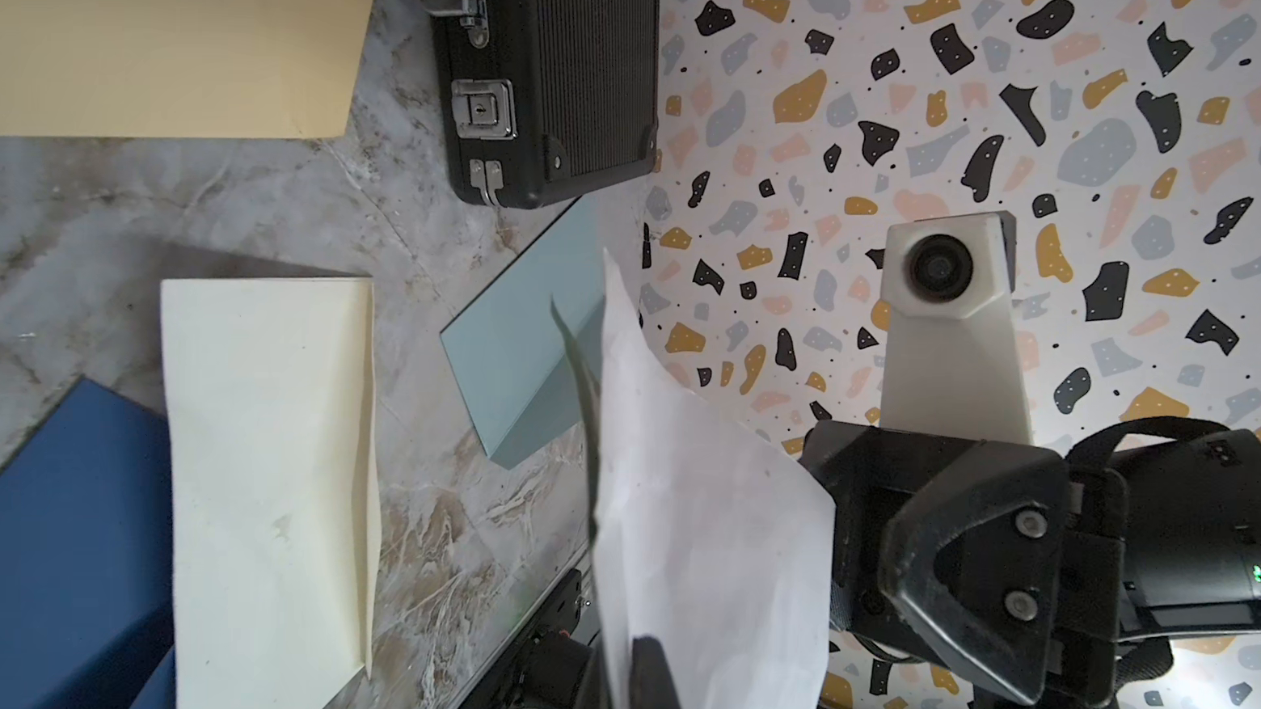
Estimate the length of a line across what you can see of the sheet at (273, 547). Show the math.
Actual span ~ 9.9 cm
Endpoints: (173, 551), (378, 544)
Span in pixels = sqrt((378 - 173)**2 + (551 - 544)**2) = 205 px
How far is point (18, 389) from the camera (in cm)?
17.3
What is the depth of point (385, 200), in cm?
29.0
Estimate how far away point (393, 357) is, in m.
0.313
